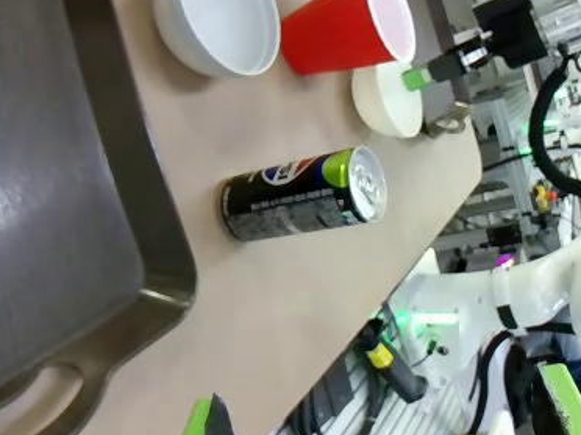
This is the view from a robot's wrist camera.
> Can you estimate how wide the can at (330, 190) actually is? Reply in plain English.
The real width of the can at (330, 190) is roughly 51mm.
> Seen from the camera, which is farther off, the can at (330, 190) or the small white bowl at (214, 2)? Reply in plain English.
From the camera's viewpoint, the farther of the can at (330, 190) and the small white bowl at (214, 2) is the small white bowl.
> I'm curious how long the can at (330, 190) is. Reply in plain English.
At full length, the can at (330, 190) measures close to 127mm.
